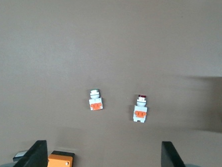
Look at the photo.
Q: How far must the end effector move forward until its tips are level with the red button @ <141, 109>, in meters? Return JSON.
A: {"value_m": 0.416}
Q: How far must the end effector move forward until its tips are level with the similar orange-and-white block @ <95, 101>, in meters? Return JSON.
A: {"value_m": 0.424}
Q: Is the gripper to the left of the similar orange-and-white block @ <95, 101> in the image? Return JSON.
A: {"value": false}
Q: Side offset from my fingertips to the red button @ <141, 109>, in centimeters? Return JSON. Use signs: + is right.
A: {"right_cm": 8.4}
